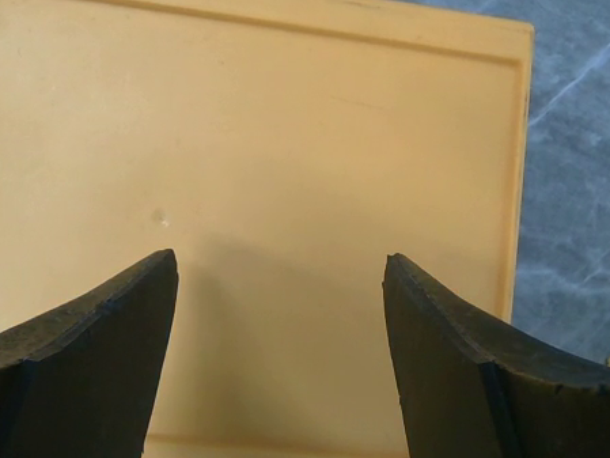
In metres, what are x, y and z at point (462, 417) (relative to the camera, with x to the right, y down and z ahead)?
(0.023, 0.027, 0.079)

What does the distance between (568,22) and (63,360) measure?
0.367 meters

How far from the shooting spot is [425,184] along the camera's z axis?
177 mm

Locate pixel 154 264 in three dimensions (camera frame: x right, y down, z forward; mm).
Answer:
(-37, 9, 131)

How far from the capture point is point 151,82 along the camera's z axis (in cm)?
16.7

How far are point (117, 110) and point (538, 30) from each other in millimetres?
286

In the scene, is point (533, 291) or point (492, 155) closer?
point (492, 155)

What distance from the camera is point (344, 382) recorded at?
173 millimetres

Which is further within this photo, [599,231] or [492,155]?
[599,231]

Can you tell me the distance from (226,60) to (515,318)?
9.84 inches

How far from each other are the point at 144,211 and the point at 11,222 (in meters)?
0.040

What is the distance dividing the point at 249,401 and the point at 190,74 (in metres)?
0.105

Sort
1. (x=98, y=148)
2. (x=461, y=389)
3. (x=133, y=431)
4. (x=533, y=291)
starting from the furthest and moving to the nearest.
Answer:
(x=533, y=291) > (x=98, y=148) > (x=133, y=431) > (x=461, y=389)

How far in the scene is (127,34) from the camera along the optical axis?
166mm

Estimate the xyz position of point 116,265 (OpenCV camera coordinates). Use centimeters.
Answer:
(-5.9, 1.1, 16.6)

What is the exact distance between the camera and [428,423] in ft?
0.327

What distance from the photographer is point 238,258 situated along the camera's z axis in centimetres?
17.0

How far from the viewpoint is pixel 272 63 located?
0.172 m

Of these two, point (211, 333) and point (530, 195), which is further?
point (530, 195)

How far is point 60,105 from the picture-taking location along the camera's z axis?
0.164m

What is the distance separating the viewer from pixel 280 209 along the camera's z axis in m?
0.172

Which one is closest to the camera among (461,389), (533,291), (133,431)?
(461,389)

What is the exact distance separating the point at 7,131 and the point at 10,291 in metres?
0.049
